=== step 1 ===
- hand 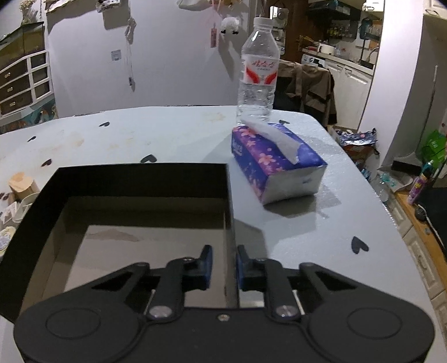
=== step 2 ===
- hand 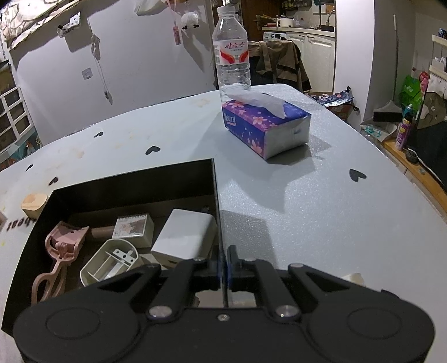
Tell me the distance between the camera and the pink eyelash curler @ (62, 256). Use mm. 164 mm
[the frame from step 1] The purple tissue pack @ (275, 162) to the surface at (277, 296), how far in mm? 193 mm
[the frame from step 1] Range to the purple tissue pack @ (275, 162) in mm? 239 mm
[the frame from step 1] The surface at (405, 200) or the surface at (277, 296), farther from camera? The surface at (405, 200)
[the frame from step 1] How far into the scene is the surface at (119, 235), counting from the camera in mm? 210 mm
